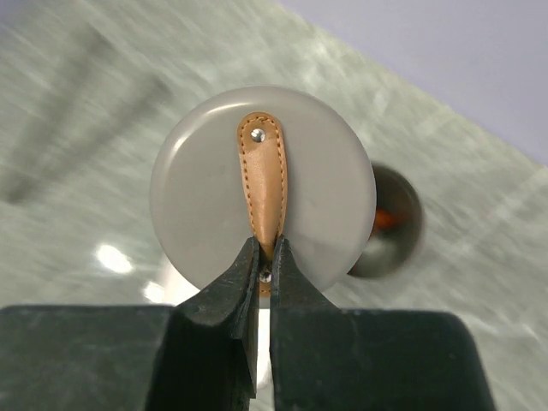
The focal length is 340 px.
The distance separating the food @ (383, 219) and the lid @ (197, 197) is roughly 10.7 inches.
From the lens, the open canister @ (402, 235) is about 13.2 inches away.
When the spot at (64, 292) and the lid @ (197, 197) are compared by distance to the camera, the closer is the lid @ (197, 197).
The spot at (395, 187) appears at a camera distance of 12.8 inches.
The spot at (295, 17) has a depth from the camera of 19.9 inches.
